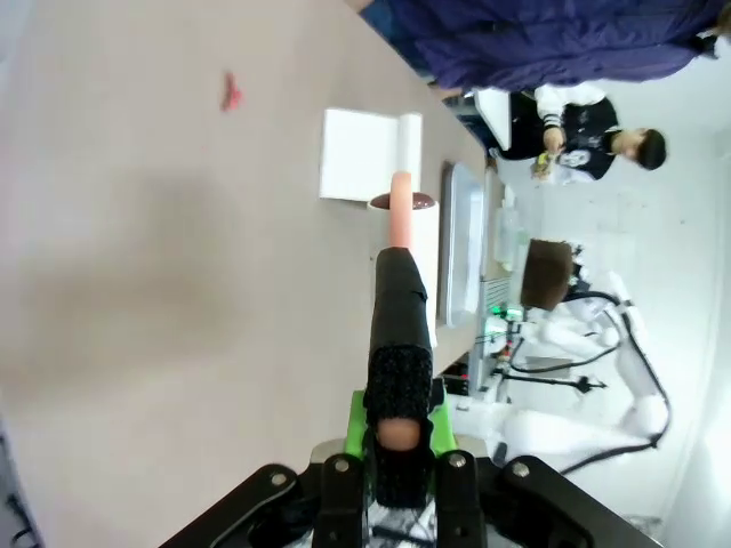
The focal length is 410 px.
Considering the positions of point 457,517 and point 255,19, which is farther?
point 255,19

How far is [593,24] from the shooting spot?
1.733 ft

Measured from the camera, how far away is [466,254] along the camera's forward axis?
104.7cm

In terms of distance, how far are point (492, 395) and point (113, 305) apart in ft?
7.94

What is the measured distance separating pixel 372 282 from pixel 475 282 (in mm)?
590

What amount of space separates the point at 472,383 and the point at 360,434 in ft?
7.21

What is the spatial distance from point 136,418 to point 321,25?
440mm

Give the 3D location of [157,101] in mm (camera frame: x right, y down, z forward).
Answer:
(-151, -129, 253)

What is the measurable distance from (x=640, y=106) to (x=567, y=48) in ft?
11.30

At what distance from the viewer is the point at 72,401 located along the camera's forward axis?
0.697 feet

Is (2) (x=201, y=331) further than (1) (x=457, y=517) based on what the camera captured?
Yes

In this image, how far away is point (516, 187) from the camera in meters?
3.84

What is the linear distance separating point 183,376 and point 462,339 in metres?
0.87

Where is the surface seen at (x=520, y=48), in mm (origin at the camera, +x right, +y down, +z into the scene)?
(274, -412, 623)

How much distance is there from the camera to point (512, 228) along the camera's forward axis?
2.44 meters

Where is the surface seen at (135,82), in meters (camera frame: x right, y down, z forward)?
(-0.160, -0.137, 0.234)

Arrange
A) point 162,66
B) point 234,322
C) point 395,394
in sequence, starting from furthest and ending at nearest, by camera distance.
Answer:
point 234,322, point 162,66, point 395,394

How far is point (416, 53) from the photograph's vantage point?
28.45 inches

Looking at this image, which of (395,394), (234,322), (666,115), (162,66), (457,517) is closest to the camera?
(457,517)

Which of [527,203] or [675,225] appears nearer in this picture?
[675,225]

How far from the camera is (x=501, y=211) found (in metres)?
2.37

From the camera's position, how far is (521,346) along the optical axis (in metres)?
2.17

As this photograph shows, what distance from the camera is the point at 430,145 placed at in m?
0.75
